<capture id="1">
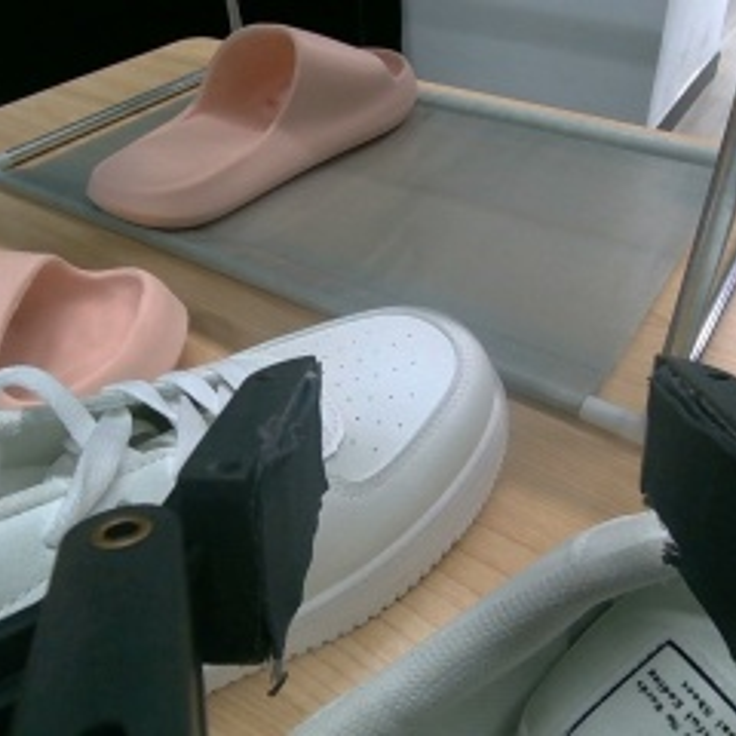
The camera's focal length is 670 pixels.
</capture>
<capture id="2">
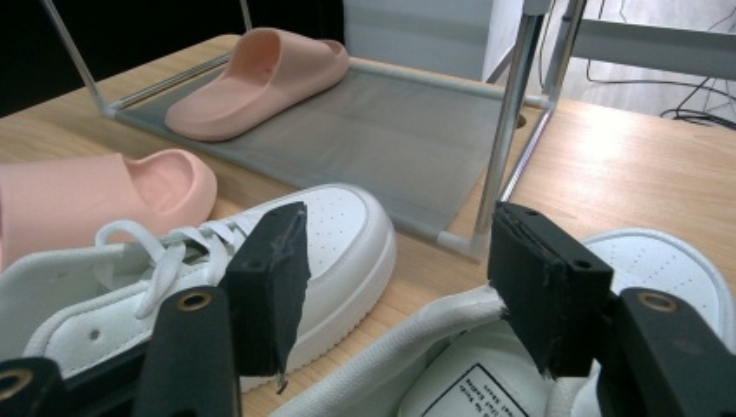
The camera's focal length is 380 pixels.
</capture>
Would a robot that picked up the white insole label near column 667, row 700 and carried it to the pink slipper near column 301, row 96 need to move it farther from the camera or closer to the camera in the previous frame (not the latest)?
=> farther
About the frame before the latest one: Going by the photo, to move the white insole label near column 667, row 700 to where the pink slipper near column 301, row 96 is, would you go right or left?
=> left
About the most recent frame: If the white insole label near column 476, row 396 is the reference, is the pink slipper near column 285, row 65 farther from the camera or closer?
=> farther
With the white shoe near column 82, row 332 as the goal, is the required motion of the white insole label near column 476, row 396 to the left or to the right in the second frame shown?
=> left
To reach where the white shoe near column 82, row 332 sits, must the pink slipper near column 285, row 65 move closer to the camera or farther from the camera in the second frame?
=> closer
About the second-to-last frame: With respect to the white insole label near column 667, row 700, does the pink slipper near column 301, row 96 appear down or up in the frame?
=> up
